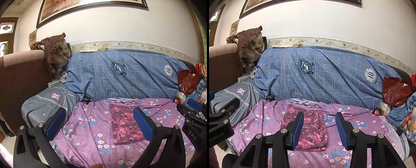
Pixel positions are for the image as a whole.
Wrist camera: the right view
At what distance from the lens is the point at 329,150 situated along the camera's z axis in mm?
295

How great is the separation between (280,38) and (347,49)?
766mm

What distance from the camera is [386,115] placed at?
1.545 feet

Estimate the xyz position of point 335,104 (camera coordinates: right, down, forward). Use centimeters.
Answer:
(16.1, 14.6, 60.1)

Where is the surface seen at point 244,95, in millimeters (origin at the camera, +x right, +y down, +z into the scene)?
(-511, 76, 514)

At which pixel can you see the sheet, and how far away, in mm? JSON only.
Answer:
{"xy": [338, 163], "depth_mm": 230}

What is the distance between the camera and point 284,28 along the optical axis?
851 mm

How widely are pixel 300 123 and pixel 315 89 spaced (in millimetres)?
555

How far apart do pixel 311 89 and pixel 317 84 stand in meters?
0.058

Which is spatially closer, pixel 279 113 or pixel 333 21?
pixel 279 113

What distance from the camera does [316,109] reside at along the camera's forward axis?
0.575 meters

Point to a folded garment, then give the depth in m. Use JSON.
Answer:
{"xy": [306, 125], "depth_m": 0.386}

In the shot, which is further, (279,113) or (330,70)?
(330,70)

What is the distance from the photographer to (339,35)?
812 mm

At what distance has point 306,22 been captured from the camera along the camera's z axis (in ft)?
2.643

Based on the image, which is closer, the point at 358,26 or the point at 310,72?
the point at 310,72

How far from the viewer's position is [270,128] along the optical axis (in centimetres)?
37.9

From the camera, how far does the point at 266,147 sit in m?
0.060

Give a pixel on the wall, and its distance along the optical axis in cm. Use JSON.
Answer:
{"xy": [317, 20], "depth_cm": 79.1}

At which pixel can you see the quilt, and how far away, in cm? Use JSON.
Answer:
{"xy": [330, 78], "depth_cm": 64.3}
